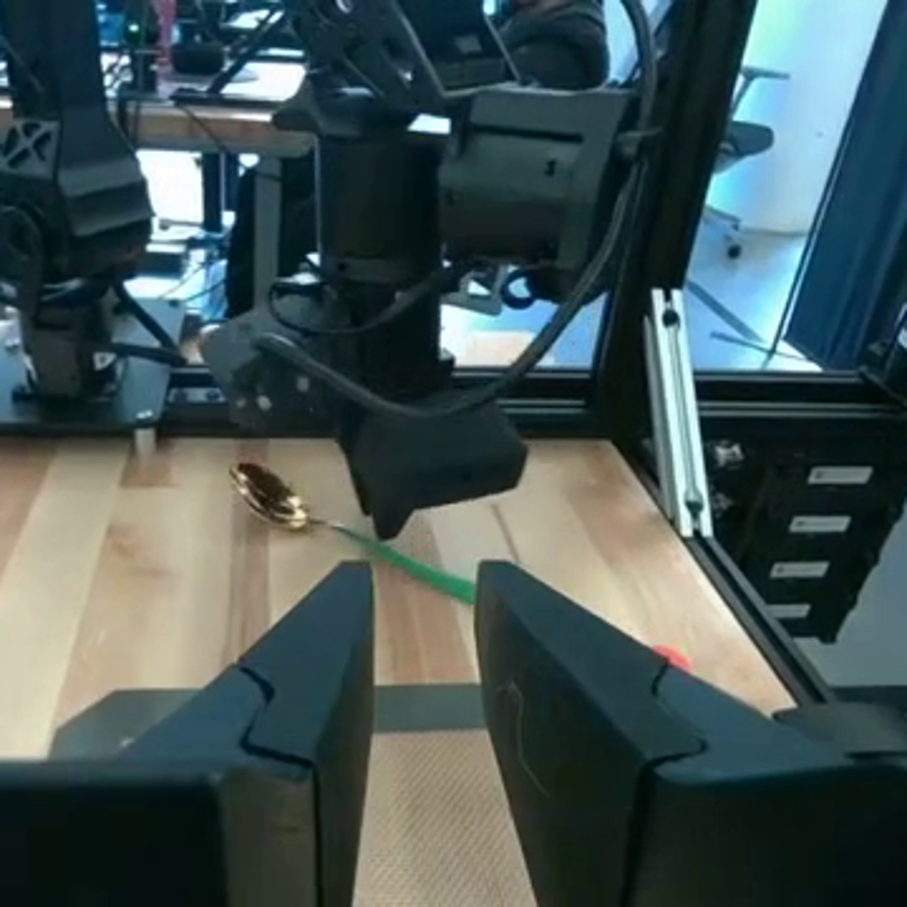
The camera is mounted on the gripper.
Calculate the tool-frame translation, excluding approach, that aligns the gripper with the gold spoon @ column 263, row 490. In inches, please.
Left 2.6 inches, then down 4.9 inches.

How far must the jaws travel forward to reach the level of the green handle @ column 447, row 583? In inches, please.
~11.2 inches.

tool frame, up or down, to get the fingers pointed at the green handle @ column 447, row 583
Down.

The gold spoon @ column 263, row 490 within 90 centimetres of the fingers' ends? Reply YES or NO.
YES.

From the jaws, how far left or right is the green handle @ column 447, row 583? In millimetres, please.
Right 36 millimetres.

